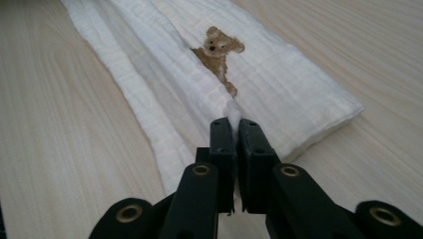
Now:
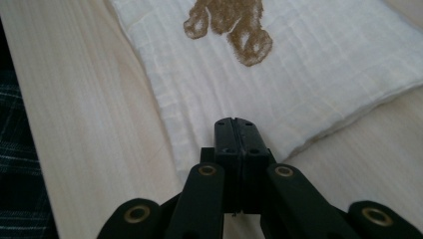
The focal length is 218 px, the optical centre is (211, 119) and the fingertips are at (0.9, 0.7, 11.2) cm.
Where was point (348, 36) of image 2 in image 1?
[295, 83]
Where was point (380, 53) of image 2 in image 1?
[320, 95]
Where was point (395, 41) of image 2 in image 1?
[328, 87]
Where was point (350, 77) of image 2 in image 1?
[301, 112]
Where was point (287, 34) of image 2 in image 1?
[248, 83]
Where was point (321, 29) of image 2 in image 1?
[274, 79]
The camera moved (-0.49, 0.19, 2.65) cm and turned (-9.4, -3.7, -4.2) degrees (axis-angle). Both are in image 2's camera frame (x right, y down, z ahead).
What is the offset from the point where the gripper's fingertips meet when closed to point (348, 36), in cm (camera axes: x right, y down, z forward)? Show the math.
Match in image 1: (295, 83)
Lens distortion: small
Corrected for the turn = (295, 83) rotated by (9.4, 3.7, 4.2) degrees = (319, 51)
Disparity in x = 319 − 348 = -29 px
Pixels from centre = 319 − 211 = 108 px
Depth = (focal length × move right − pixels from centre × move ahead) / disparity = (218 × (-0.49) − 108 × 2.65) / (-29) = (-106.82 − 286.2) / (-29) = -393.02 / (-29) = 13.6 cm
Right of the camera ≈ 8.7 cm
Down from the camera ≈ -5.3 cm
Offset = (right, down, depth) − fingertips = (8.7, -5.3, 13.6) − (0.9, 0.7, 11.2) = (7.8, -6.0, 2.4) cm
Would the fingertips close on that exact spot? no
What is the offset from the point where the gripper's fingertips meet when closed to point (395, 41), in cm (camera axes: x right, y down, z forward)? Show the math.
Match in image 1: (328, 87)
Lens distortion: small
Corrected for the turn = (328, 87) rotated by (9.4, 3.7, 4.2) degrees = (355, 57)
Disparity in x = 355 − 395 = -40 px
Pixels from centre = 355 − 211 = 144 px
Depth = (focal length × move right − pixels from centre × move ahead) / disparity = (218 × (-0.49) − 144 × 2.65) / (-40) = (-106.82 − 381.6) / (-40) = -488.42 / (-40) = 12.2 cm
Right of the camera = (x − centre x) × depth / focal length = (395 − 211) × 12.2 / 218 = 10.3 cm
Down from the camera = (y − centre y) × depth / focal length = (41 − 119) × 12.2 / 218 = -4.4 cm
Offset = (right, down, depth) − fingertips = (10.3, -4.4, 12.2) − (0.9, 0.7, 11.2) = (9.4, -5.1, 1.0) cm
Would the fingertips close on that exact spot? no
